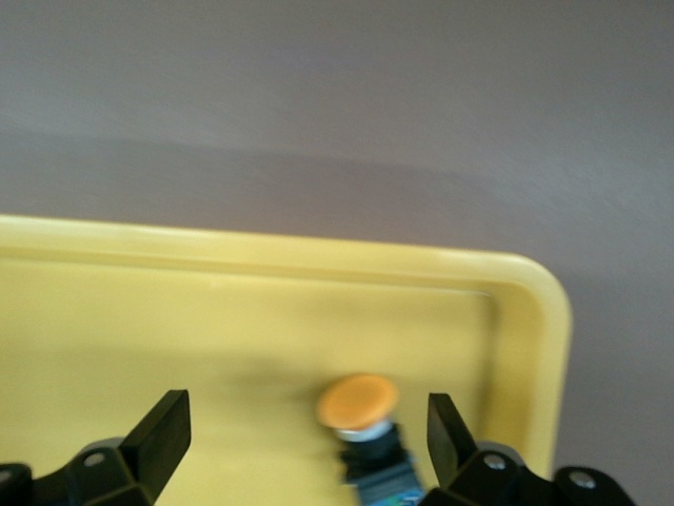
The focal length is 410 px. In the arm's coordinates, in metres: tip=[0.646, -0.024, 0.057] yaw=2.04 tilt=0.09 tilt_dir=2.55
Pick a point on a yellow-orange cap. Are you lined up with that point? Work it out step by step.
Yellow-orange cap: pixel (360, 403)
Spot straight below the gripper: (310, 356)
Offset right in the picture: about 0.024 m
Offset up in the picture: about -0.017 m
Picture right, in the arm's axes = (cos(yaw), sin(yaw)) = (cos(2.04), sin(2.04)) = (-0.452, 0.892)
Picture up, in the arm's axes = (-sin(yaw), cos(yaw)) = (-0.892, -0.452)
Move = offset right * picture right + offset up * picture up = 0.024 * (-0.452, 0.892) + (-0.017) * (-0.892, -0.452) = (0.004, 0.029) m
Target = tip + move = (0.646, -0.024) + (0.004, 0.029) = (0.650, 0.005) m
Length of the move = sqrt(0.004^2 + 0.029^2) = 0.029 m
Lined up (within 0.02 m)? 0.029 >= 0.02, so no
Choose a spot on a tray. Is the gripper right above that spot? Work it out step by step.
Tray: pixel (159, 328)
Spot straight below the gripper: (310, 356)
Offset right in the picture: about -0.080 m
Offset up in the picture: about 0.018 m
Picture right, in the arm's axes = (cos(yaw), sin(yaw)) = (cos(2.04), sin(2.04)) = (-0.452, 0.892)
Picture up, in the arm's axes = (-sin(yaw), cos(yaw)) = (-0.892, -0.452)
Move = offset right * picture right + offset up * picture up = -0.080 * (-0.452, 0.892) + 0.018 * (-0.892, -0.452) = (0.020, -0.079) m
Target = tip + move = (0.646, -0.024) + (0.020, -0.079) = (0.666, -0.103) m
Length of the move = sqrt(0.020^2 + (-0.079)^2) = 0.081 m
Lined up (within 0.02 m)? 0.081 >= 0.02, so no
